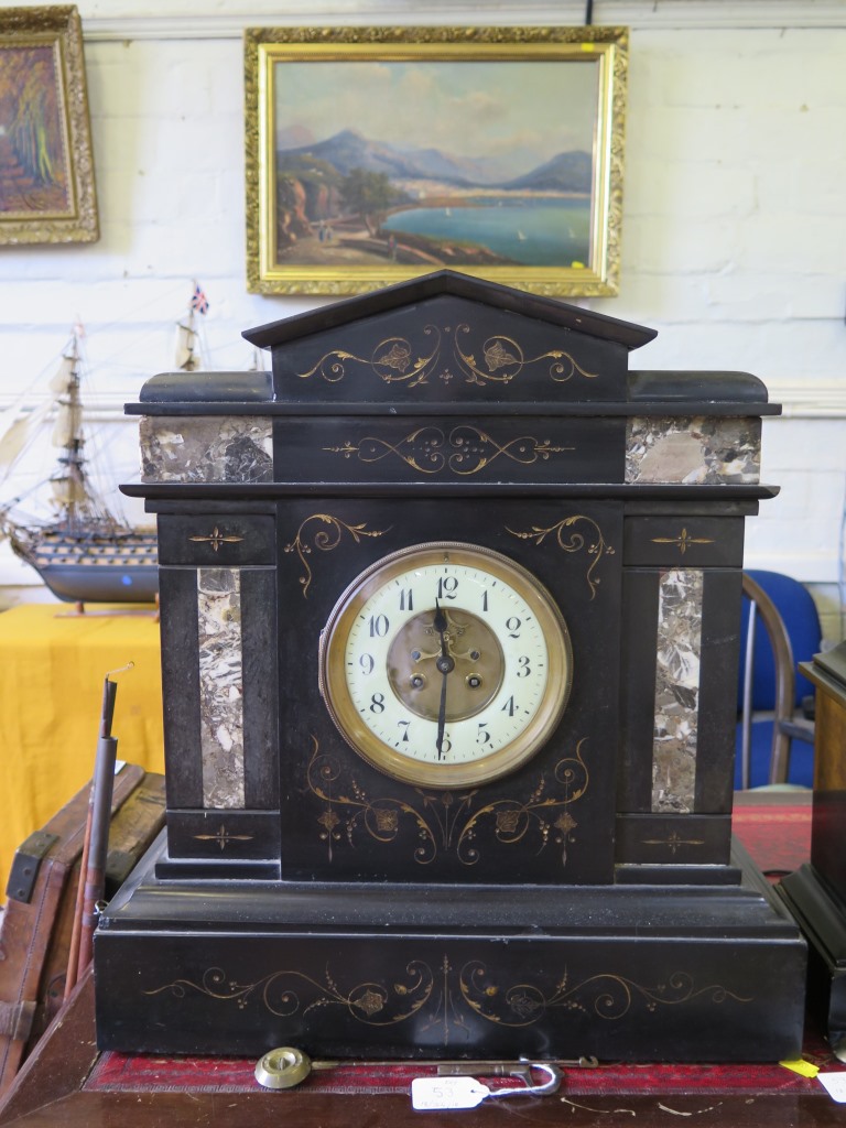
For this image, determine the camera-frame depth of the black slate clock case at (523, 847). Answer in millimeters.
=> 832 mm
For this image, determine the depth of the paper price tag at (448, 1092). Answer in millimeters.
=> 762 mm
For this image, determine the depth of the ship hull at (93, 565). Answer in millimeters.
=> 1704 mm
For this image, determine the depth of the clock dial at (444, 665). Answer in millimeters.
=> 817 mm
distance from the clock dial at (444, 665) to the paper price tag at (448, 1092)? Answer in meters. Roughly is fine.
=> 0.25 m
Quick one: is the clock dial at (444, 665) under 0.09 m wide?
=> no
